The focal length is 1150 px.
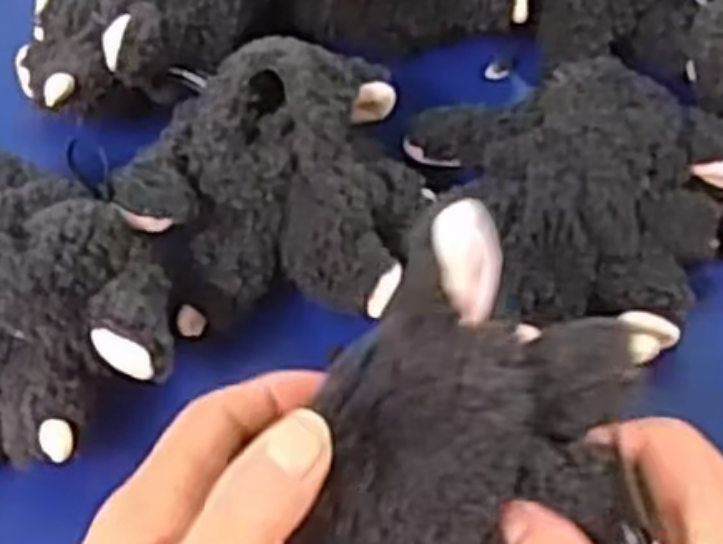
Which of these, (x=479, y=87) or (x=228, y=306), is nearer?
(x=228, y=306)

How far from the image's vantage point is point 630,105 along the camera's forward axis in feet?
1.474

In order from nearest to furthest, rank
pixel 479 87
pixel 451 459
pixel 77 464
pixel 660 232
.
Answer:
pixel 451 459 → pixel 77 464 → pixel 660 232 → pixel 479 87

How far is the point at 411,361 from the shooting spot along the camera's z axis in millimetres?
320

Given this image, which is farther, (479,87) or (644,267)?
(479,87)

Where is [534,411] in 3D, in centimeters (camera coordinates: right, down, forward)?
(4.9, 4.0, 33.0)

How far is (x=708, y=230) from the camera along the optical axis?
1.480ft

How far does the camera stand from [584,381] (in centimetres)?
33.7

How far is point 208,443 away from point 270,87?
0.503 ft

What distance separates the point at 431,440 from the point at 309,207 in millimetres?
133

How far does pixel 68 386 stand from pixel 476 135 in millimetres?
195

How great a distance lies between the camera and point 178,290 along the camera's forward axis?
426 mm

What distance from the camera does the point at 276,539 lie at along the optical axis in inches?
11.14

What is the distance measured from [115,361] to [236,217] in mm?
79

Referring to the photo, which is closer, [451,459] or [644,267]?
[451,459]

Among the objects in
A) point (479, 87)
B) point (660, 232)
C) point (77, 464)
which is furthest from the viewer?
point (479, 87)

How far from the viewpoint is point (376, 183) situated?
1.422 feet

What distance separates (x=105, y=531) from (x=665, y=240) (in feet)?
0.778

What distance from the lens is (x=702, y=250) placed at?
1.479 feet

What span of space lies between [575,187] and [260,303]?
12.3 cm

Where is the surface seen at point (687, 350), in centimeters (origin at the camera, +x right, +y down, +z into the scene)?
(12.0, 2.9, 43.5)

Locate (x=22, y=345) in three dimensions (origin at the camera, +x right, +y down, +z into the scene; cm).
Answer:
(-11.7, 2.5, 39.0)

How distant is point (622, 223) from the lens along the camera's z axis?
425mm
